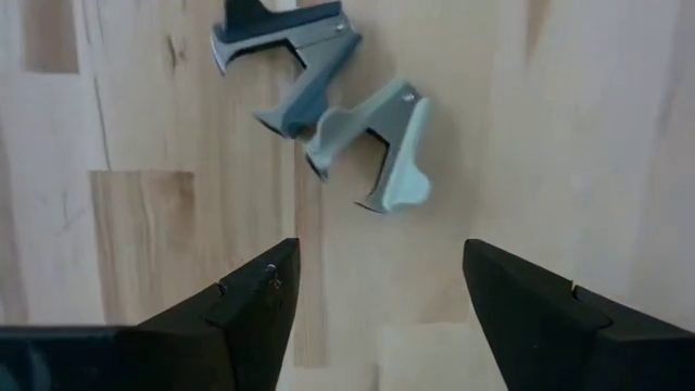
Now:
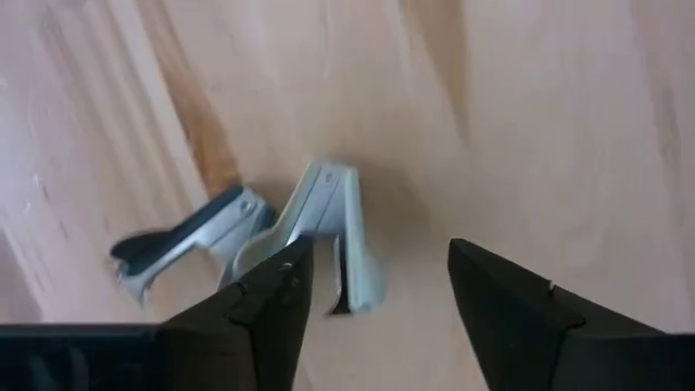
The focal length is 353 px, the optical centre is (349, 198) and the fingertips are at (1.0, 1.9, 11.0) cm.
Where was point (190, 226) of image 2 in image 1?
[287, 20]
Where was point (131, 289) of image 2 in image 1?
[221, 53]
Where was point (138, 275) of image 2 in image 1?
[229, 44]
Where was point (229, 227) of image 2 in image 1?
[320, 38]
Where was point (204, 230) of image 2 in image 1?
[297, 32]
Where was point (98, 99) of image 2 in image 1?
out of view
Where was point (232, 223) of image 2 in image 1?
[324, 36]
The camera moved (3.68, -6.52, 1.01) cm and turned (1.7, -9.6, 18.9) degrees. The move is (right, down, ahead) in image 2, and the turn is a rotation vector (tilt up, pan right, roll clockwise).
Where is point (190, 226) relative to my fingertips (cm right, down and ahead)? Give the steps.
Same point in image 1: (287, 20)
Lens distortion: small
Corrected for the turn = (287, 20) rotated by (-1.7, 9.6, -18.9) degrees = (296, 56)
Parallax in y = 56 − 226 = -170 px
Pixels from centre = 56 − 198 = -142 px
Depth = (focal length × move down − pixels from centre × move ahead) / parallax = (353 × (-6.52) − (-142) × 1.01) / (-170) = (-2301.56 − (-143.42)) / (-170) = -2158.14 / (-170) = 12.7 cm
Right of the camera = (x − centre x) × depth / focal length = (190 − 349) × 12.7 / 353 = -5.7 cm
Down from the camera = (y − centre y) × depth / focal length = (226 − 198) × 12.7 / 353 = 1.0 cm
Offset = (right, down, depth) − fingertips = (-5.7, 1.0, 12.7) − (1.0, 1.9, 11.0) = (-6.7, -0.9, 1.7) cm
Is that point where the fingertips would close? no
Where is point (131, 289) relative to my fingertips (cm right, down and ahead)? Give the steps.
Same point in image 1: (221, 53)
Lens distortion: small
Corrected for the turn = (221, 53) rotated by (-1.7, 9.6, -18.9) degrees = (249, 109)
Parallax in y = 109 − 289 = -180 px
Pixels from centre = 109 − 198 = -89 px
Depth = (focal length × move down − pixels from centre × move ahead) / parallax = (353 × (-6.52) − (-89) × 1.01) / (-180) = (-2301.56 − (-89.89)) / (-180) = -2211.67 / (-180) = 12.3 cm
Right of the camera = (x − centre x) × depth / focal length = (131 − 349) × 12.3 / 353 = -7.6 cm
Down from the camera = (y − centre y) × depth / focal length = (289 − 198) × 12.3 / 353 = 3.2 cm
Offset = (right, down, depth) − fingertips = (-7.6, 3.2, 12.3) − (1.0, 1.9, 11.0) = (-8.6, 1.3, 1.3) cm
Is that point where the fingertips would close? no
